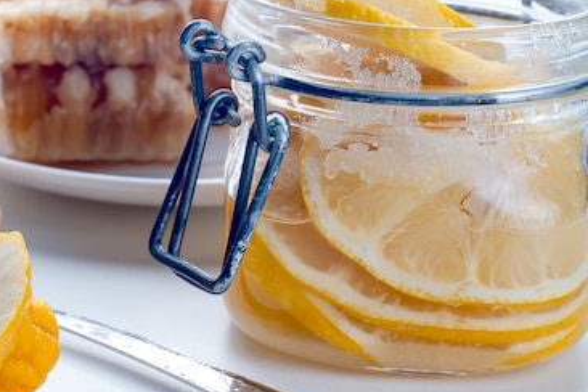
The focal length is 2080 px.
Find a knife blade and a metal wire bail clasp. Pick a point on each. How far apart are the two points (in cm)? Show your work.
Knife blade: pixel (183, 368), depth ≈ 48.4 cm
Metal wire bail clasp: pixel (195, 147), depth ≈ 48.0 cm
Difference across the image ≈ 5.2 cm
Depth difference = 48.4 - 48.0 = 0.4 cm
Total distance = √(difference across the image² + depth difference²) = √(5.2² + 0.4²) = 5.2 cm
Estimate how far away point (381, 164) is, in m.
0.474
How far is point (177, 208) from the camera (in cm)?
48.1
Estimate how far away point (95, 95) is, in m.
0.617
